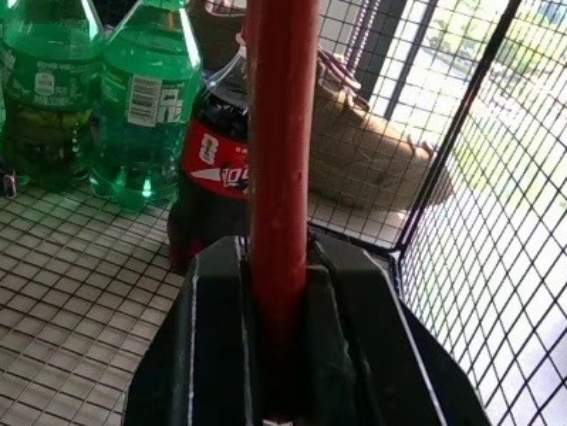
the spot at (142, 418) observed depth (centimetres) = 6
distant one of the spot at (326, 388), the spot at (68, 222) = spot at (68, 222)
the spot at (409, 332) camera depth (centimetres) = 7
